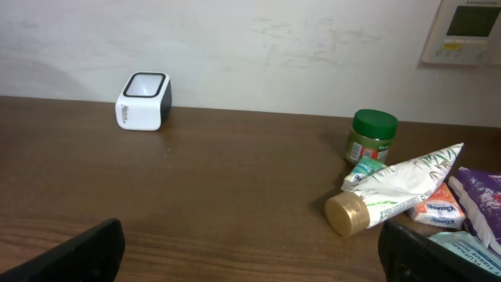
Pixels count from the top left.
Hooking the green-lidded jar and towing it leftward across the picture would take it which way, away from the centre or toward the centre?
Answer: toward the centre
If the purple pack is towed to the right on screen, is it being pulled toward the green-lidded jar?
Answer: no
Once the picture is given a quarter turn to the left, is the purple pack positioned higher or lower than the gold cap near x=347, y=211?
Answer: higher
